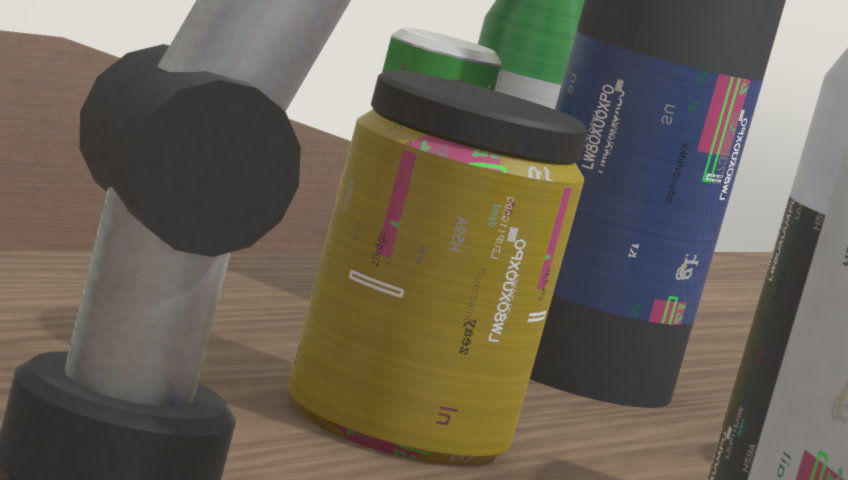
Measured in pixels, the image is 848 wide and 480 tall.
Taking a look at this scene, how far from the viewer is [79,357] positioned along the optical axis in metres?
0.740

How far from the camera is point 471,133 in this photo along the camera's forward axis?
0.869 m

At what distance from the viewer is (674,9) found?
1047mm

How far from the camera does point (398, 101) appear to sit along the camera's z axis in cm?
88.2

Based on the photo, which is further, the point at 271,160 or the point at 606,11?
the point at 606,11

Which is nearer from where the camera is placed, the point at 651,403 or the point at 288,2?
the point at 288,2

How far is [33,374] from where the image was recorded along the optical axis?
0.738 m

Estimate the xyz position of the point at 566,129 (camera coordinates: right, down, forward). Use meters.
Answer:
(0.053, -0.041, 0.885)

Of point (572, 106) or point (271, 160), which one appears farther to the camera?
point (572, 106)

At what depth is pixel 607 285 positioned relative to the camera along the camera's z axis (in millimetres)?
1067

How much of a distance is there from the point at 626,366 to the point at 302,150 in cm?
512.4

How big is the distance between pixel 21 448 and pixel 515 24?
0.575 m

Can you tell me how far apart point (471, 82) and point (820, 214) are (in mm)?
439

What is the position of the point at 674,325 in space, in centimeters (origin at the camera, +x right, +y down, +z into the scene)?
(11.3, 3.9, 108.4)

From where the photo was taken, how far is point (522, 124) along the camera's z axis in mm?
871

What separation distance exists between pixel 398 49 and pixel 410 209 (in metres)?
0.242

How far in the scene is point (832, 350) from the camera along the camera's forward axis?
604 mm
